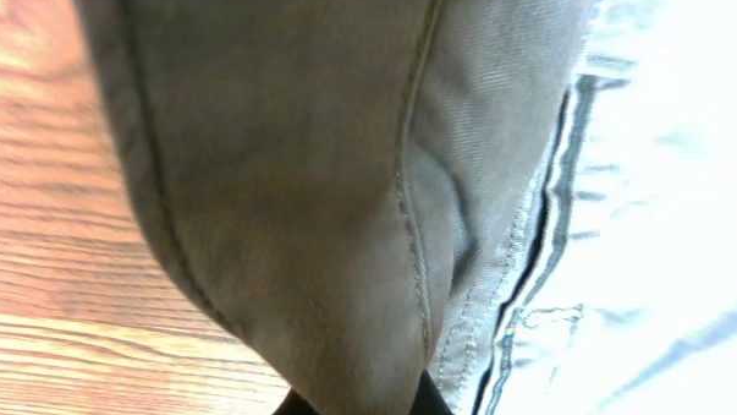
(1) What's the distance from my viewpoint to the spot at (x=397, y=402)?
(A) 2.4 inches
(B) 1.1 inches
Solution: A
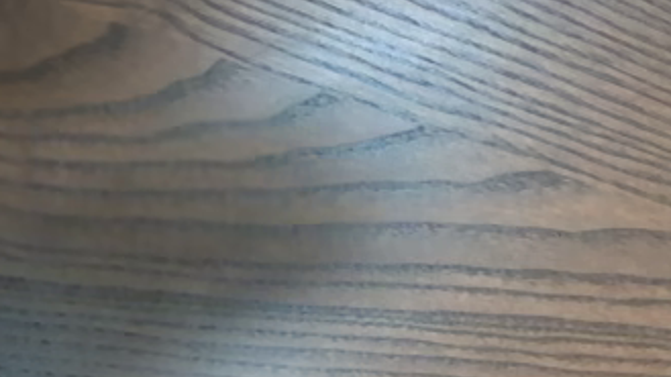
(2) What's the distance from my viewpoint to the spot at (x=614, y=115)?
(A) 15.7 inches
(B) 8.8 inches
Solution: B
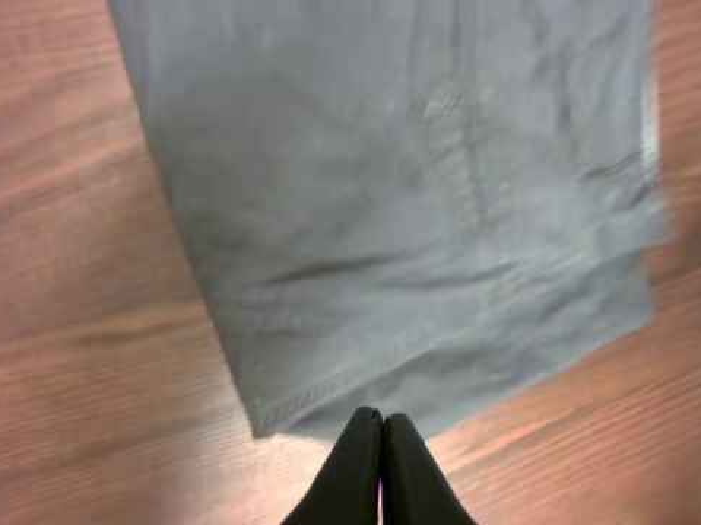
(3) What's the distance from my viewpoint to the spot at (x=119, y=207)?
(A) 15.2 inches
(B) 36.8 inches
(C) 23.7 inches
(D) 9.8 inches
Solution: D
